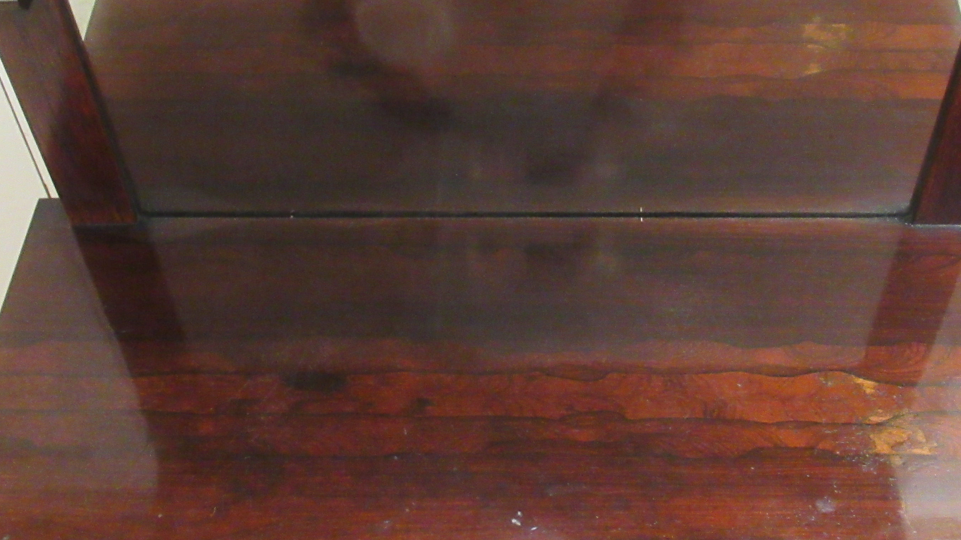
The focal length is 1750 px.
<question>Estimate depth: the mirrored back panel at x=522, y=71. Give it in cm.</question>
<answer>Around 151 cm</answer>
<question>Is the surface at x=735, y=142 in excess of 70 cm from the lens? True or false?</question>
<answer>True</answer>
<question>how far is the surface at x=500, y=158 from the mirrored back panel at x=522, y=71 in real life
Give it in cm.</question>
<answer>Around 8 cm</answer>
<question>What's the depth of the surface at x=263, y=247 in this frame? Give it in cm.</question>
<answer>Around 144 cm</answer>
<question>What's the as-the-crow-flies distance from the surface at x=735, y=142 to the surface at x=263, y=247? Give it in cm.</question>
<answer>Around 40 cm</answer>
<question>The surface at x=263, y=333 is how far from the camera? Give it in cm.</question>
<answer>Around 138 cm</answer>
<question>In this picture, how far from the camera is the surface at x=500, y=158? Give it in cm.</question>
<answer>Around 148 cm</answer>
